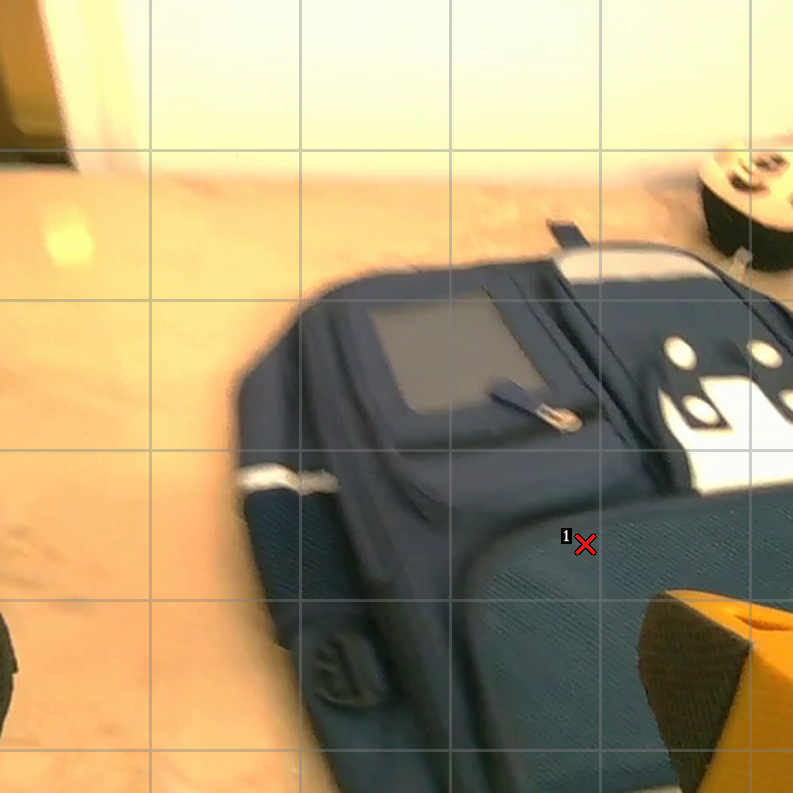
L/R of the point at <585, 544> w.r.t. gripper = right
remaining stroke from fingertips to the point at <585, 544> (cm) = 15
